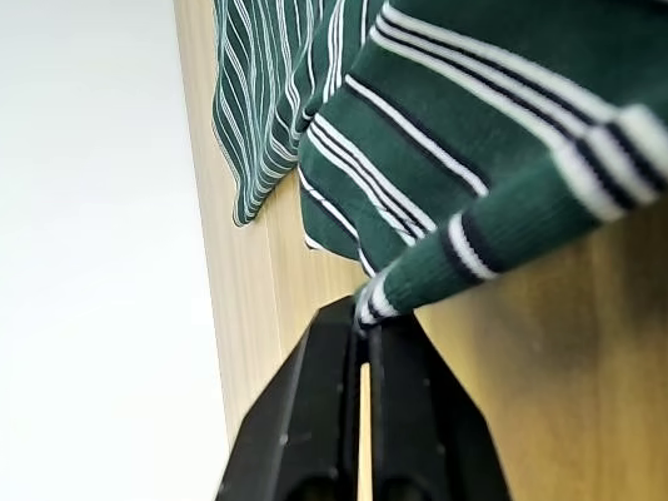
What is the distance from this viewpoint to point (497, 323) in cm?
10.1

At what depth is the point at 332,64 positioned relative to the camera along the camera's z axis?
0.148 m

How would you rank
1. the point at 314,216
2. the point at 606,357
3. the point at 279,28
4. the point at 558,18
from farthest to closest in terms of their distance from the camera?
the point at 279,28
the point at 314,216
the point at 606,357
the point at 558,18

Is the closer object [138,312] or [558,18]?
[558,18]

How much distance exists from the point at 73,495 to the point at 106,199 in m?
0.443

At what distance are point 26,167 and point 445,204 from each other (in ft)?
2.298

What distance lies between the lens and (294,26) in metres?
0.180

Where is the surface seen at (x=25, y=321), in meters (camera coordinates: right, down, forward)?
(-0.442, 0.102, 0.569)

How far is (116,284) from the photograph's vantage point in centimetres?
61.7

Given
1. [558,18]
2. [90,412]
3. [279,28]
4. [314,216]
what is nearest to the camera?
[558,18]

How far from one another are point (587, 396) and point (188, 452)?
0.694m

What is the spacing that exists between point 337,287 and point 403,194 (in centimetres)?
10.7

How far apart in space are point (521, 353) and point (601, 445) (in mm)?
25

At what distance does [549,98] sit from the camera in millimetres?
60

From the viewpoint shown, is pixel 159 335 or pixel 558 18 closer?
pixel 558 18

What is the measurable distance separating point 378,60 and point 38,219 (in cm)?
66.5

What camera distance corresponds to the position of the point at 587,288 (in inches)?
3.08

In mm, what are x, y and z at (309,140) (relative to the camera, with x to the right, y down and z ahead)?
(-8, -36, 127)

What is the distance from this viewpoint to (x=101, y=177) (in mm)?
623

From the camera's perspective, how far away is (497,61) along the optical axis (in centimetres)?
6.6

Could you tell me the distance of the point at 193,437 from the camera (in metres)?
0.637

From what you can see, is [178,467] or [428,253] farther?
[178,467]

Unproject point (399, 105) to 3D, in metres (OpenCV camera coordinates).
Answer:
(0.016, -0.034, 0.090)
